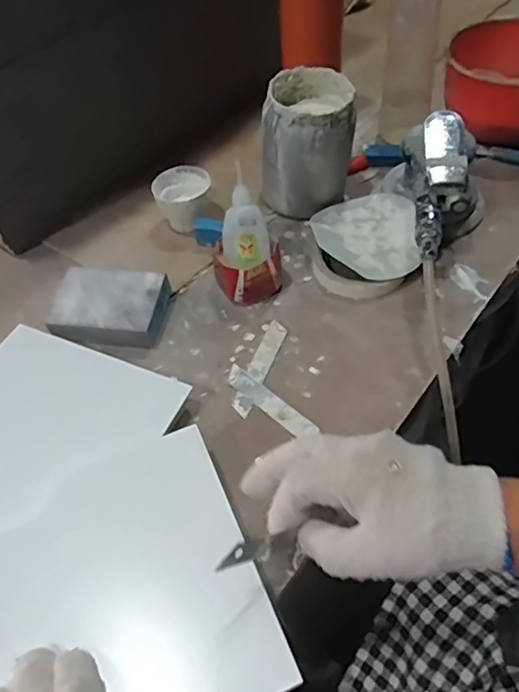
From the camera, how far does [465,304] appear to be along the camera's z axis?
1.668 feet

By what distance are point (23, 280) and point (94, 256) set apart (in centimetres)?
7.6

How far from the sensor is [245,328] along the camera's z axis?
1.666ft

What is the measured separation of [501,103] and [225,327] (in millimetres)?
411

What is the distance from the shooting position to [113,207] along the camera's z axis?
638mm

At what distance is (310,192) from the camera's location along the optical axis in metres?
0.57

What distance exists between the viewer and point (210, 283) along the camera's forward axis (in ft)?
1.79

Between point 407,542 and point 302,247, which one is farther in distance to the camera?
point 302,247

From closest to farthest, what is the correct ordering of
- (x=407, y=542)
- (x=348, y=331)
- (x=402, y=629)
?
(x=407, y=542), (x=402, y=629), (x=348, y=331)

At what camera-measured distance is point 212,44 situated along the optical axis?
2.400 feet

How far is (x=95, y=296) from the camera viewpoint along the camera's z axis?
507 mm

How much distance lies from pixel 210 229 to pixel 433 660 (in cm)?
42.4

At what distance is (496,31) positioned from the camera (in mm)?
693

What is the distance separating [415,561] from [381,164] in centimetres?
49.4

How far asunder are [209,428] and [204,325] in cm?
11.1

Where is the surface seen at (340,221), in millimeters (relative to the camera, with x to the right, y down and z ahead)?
(84, -129, 566)

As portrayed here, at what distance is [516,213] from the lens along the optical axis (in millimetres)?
587

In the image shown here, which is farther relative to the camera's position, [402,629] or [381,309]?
[381,309]

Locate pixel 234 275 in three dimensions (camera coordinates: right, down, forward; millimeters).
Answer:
(-23, -65, 502)

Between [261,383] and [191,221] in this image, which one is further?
[191,221]

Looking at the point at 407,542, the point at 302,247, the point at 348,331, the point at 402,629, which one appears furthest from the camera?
the point at 302,247

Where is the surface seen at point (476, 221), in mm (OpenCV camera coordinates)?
(229, -131, 577)

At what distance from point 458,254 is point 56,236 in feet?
1.41
